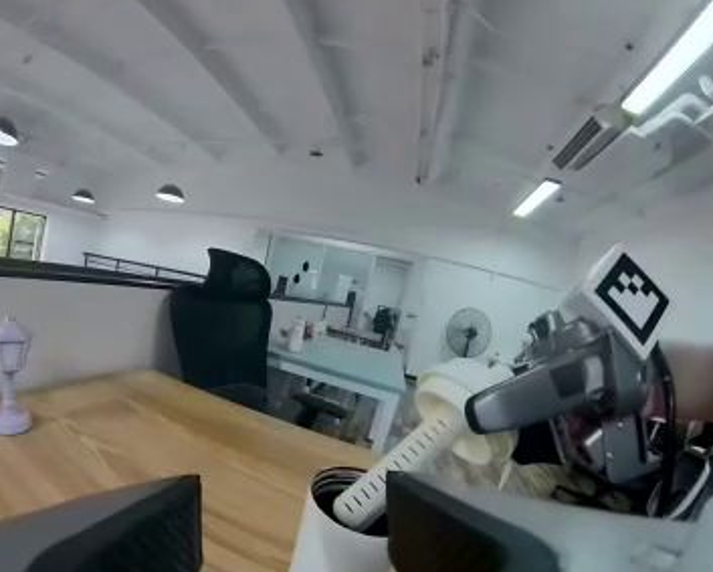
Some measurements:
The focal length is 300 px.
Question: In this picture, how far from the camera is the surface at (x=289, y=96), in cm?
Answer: ~391.3 centimeters.

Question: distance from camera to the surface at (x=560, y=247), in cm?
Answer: ~510.2 centimeters.

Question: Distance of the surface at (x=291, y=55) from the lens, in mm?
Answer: ~3102 millimeters.

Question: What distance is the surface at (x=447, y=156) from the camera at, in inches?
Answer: ~180.9 inches.

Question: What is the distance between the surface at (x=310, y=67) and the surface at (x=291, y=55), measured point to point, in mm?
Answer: ~258 millimeters.

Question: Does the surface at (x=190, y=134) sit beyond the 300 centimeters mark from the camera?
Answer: Yes.

